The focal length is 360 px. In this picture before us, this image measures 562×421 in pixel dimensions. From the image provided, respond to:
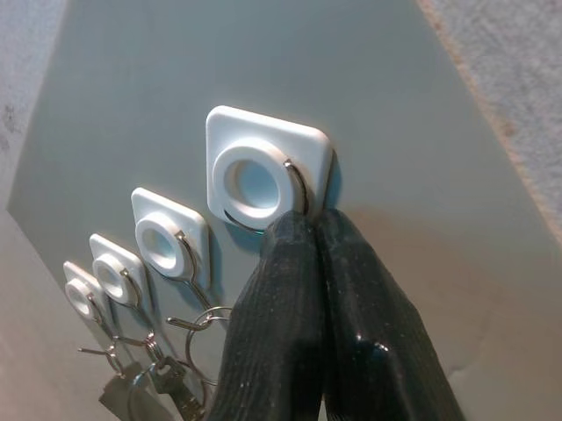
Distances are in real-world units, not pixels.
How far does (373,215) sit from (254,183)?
3.7cm

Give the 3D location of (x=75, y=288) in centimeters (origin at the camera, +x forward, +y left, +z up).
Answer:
(22.3, 13.0, -5.3)

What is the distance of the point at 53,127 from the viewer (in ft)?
0.597

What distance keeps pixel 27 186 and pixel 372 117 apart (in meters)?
0.237

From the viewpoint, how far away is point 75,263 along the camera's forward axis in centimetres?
23.6

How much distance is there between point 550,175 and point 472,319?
4.4 cm

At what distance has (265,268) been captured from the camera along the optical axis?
7.0 centimetres

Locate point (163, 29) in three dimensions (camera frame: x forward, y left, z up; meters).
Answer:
(0.113, 0.037, 0.056)

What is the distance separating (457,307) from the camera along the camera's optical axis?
0.320 feet

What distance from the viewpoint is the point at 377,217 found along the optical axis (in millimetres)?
98

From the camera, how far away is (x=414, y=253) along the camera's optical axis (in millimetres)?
97

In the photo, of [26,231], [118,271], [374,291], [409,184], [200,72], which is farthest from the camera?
[26,231]

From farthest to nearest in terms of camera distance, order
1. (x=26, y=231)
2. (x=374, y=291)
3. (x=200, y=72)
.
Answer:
(x=26, y=231)
(x=200, y=72)
(x=374, y=291)

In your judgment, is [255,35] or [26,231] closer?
[255,35]

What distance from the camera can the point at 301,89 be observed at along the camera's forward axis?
0.313 feet

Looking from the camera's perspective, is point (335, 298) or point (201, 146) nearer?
point (335, 298)

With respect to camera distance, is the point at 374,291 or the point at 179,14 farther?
the point at 179,14

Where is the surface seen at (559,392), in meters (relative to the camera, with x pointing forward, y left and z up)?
(0.092, -0.072, -0.048)

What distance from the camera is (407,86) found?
0.081m

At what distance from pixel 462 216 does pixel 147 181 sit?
121 mm

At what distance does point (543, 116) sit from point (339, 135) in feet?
0.146

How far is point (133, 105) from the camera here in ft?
0.450

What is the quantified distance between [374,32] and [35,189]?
23.4 centimetres
